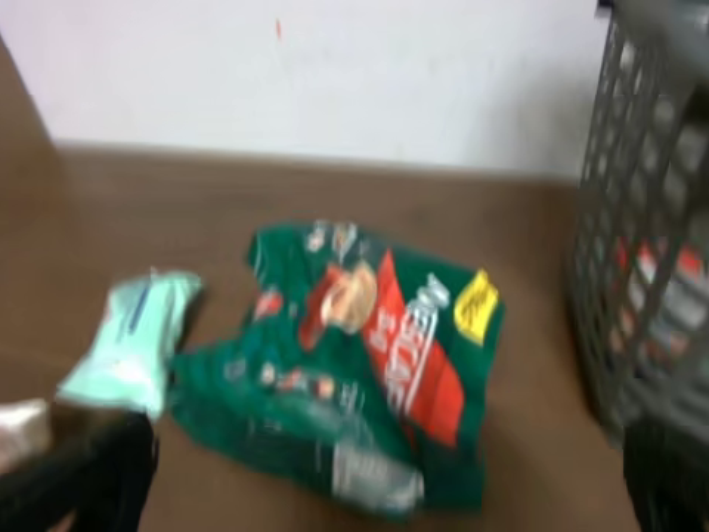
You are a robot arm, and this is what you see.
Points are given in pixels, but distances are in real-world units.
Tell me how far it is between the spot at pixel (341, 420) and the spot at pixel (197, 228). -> approx. 34.6cm
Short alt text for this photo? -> Snack packets beside a mesh basket
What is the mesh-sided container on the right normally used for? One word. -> Storage
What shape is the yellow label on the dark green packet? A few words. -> Roughly rectangular
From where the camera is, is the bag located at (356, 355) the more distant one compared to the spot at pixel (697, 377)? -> yes
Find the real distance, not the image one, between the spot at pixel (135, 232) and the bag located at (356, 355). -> approx. 35.7cm
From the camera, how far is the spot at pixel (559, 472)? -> approx. 32.7cm
